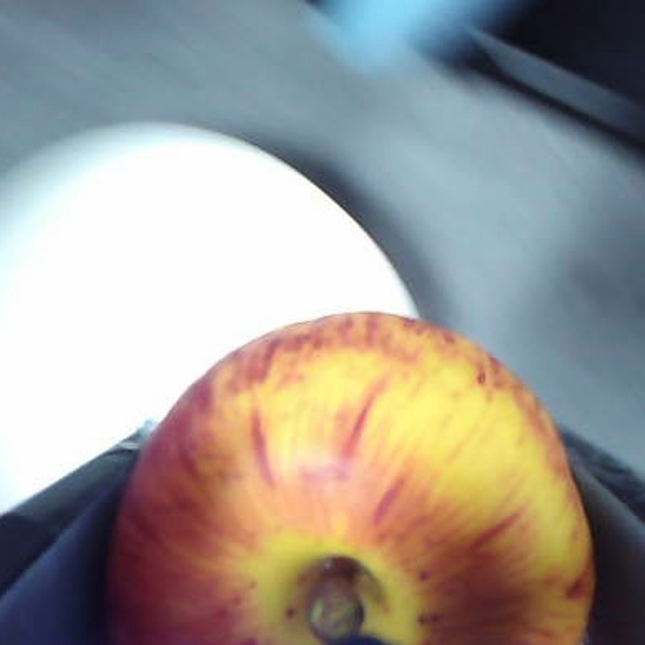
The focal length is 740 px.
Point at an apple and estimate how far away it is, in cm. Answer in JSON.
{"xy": [358, 477], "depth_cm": 9.1}
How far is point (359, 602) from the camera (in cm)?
9.2
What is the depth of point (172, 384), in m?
0.307
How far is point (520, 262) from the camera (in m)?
0.290
